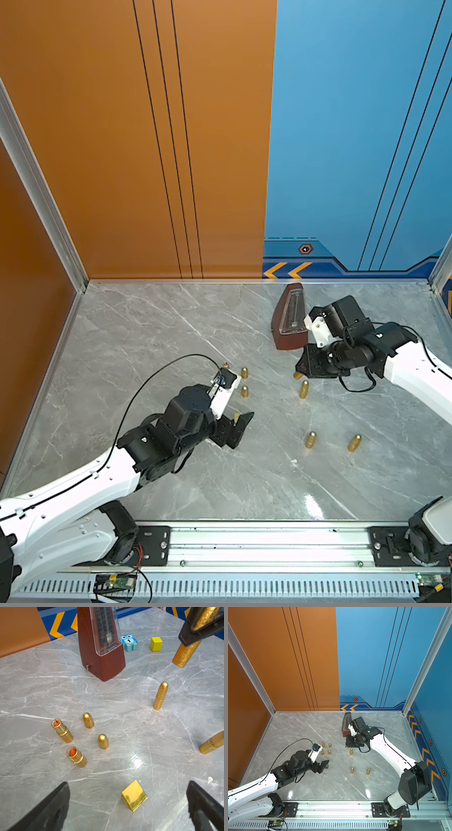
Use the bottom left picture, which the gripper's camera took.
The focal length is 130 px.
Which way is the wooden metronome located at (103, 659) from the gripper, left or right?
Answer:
Left, that's it.
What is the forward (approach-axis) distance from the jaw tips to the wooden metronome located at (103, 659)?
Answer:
0.267 m forward.
